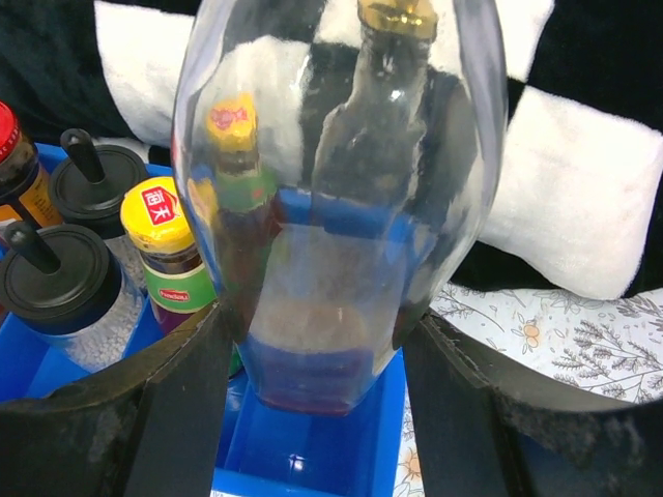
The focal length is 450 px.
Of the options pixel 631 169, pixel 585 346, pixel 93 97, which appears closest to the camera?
pixel 631 169

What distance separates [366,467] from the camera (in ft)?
0.84

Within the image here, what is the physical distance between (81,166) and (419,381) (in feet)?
0.79

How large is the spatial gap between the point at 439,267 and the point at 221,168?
0.147ft

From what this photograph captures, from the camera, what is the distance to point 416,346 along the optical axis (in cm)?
12.0

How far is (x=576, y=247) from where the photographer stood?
0.33 metres

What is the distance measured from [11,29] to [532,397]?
0.41 m

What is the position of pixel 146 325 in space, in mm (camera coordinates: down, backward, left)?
(53, -302, 127)

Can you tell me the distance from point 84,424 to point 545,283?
0.40m

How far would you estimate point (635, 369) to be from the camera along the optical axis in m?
0.37

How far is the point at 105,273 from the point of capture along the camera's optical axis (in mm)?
249

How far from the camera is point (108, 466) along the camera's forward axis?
0.06 metres

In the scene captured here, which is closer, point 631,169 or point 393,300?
point 393,300

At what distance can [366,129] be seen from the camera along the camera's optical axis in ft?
0.22

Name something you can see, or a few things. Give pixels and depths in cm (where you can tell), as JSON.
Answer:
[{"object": "black-and-white checked pillow", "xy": [593, 176], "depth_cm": 30.3}, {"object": "blue tray", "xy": [312, 456], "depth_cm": 31.0}, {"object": "gold-spouted glass bottle", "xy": [338, 207]}]

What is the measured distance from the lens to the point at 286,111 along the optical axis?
6.8 centimetres

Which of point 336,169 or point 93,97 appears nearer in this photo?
point 336,169

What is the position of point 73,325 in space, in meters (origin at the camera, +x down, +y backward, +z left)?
(0.043, -0.247, 0.146)
